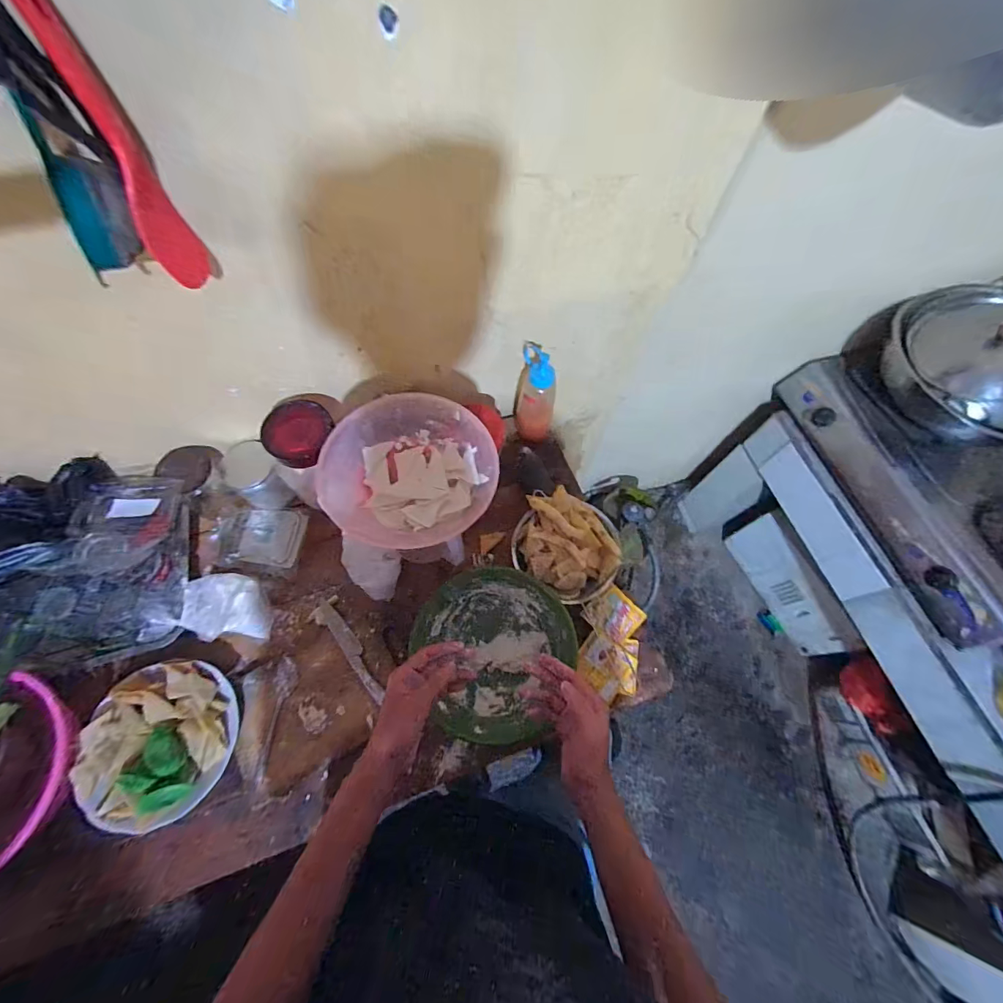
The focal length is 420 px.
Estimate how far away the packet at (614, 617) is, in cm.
70.6
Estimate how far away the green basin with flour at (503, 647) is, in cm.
64.8
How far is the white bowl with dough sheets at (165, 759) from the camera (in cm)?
56.8
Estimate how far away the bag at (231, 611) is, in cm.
63.9
